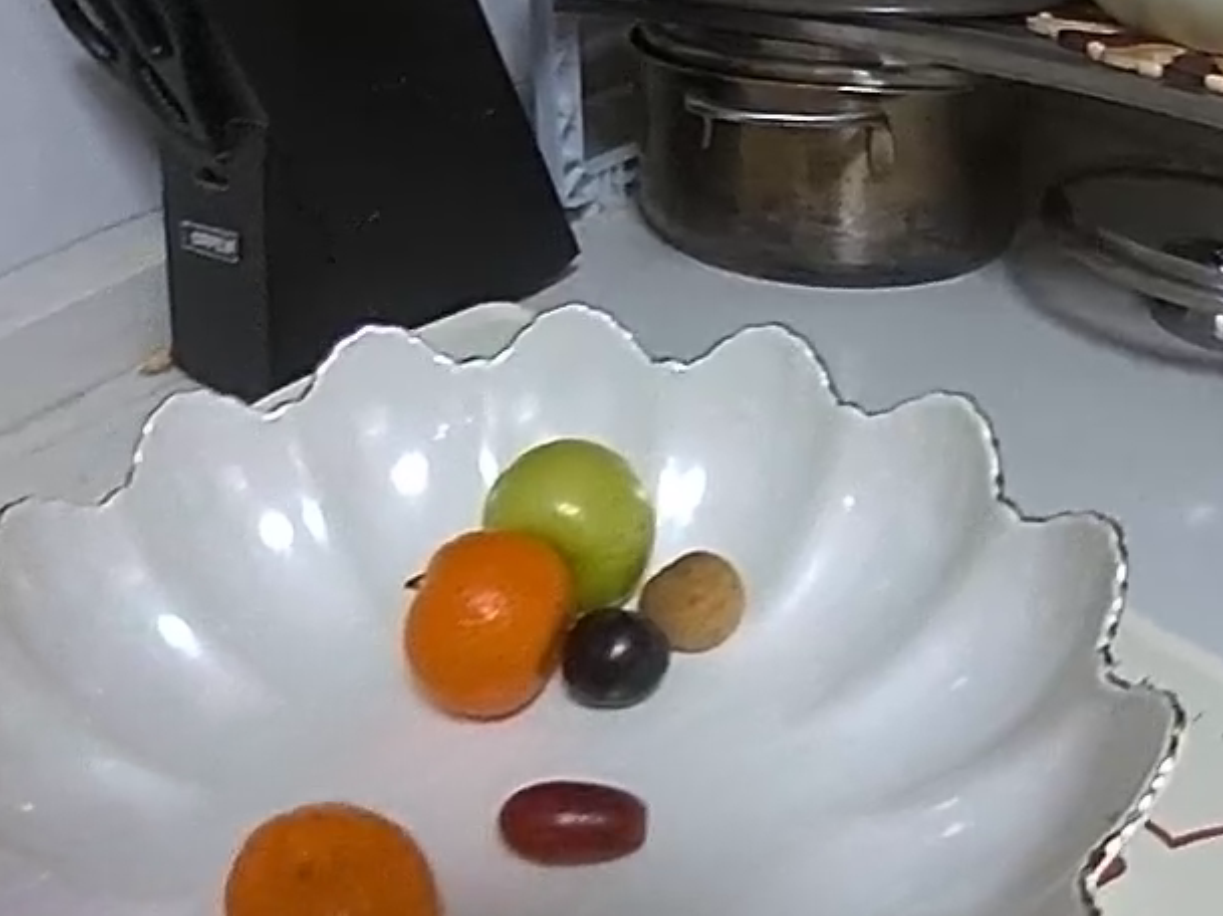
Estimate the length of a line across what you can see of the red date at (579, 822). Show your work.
True size: about 3.4 cm
Edges: (499, 822), (647, 822)
Size in the image = 647 - 499 = 148 px
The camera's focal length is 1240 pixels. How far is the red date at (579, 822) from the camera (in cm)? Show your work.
Depth = focal length * true size / size in the image = 1240 * 3.4 / 148 = 28.5 cm
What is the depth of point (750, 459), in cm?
35.3
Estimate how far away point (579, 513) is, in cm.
32.7
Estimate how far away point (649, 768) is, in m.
0.31
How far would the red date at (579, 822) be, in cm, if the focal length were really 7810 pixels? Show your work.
Depth = focal length * true size / size in the image = 7810 * 3.4 / 148 = 179.4 cm
